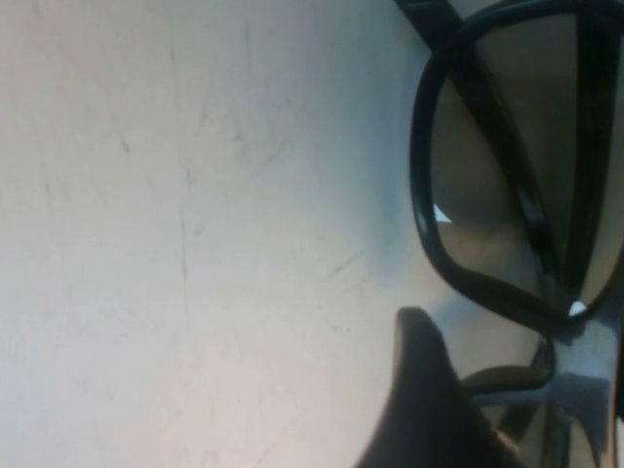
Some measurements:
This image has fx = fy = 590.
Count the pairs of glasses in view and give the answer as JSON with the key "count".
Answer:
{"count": 1}
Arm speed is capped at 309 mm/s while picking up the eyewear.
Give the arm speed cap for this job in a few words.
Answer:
309 mm/s
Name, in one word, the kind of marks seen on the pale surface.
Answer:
scratches
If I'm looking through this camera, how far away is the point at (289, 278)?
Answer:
Approximately 145 mm
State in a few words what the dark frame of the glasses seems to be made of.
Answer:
glossy black plastic
